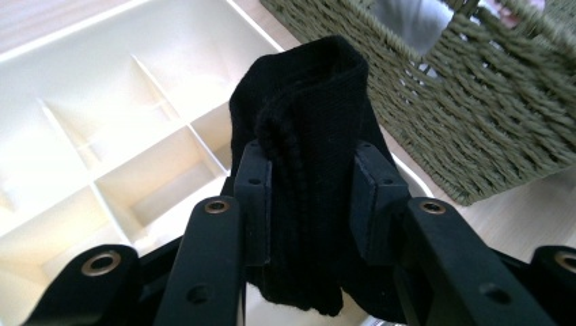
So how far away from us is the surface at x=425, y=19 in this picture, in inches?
About 9 inches.
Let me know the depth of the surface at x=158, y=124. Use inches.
About 9 inches.
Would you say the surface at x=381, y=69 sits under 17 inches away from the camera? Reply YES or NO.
YES.
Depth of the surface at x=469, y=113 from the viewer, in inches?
About 7 inches.
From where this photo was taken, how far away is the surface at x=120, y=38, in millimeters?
About 173 millimeters.
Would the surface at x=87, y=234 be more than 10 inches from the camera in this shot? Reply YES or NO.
NO.
